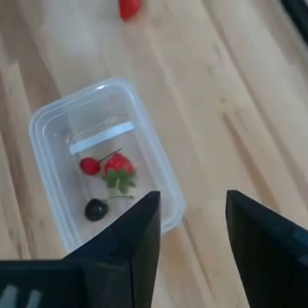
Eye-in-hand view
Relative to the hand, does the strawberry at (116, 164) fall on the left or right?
left

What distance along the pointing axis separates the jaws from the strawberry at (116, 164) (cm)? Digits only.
18.5

